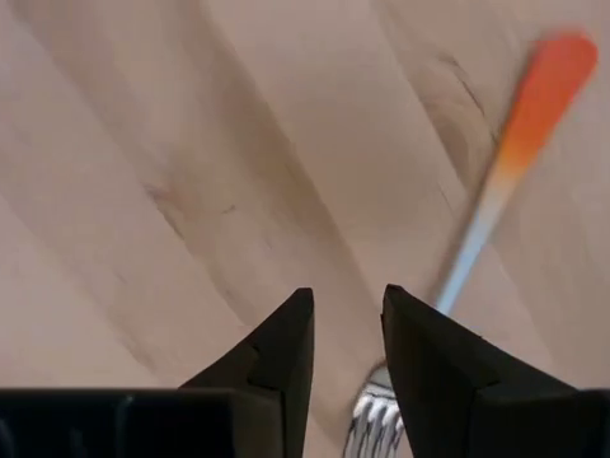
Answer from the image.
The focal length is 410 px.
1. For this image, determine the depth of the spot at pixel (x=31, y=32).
Roughly 12.6 centimetres from the viewpoint.
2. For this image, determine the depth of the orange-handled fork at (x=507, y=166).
Roughly 12.6 centimetres from the viewpoint.
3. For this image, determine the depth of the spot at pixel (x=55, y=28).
Roughly 12.5 centimetres from the viewpoint.
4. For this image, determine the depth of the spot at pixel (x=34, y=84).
Roughly 13.1 centimetres from the viewpoint.
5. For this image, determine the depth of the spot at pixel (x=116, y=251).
Roughly 14.6 centimetres from the viewpoint.
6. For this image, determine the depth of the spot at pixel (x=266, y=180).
Roughly 13.4 centimetres from the viewpoint.
